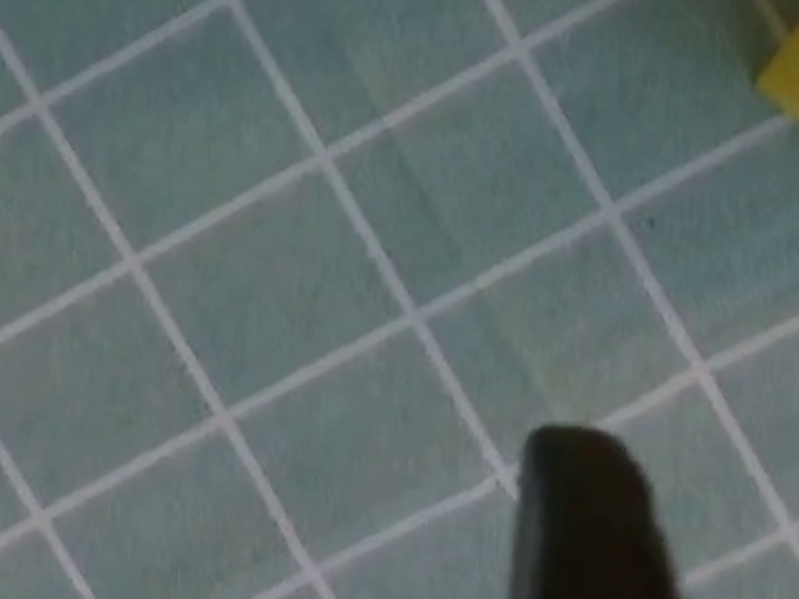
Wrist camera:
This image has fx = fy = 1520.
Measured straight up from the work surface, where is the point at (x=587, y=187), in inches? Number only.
0.0
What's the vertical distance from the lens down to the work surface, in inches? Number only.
12.6
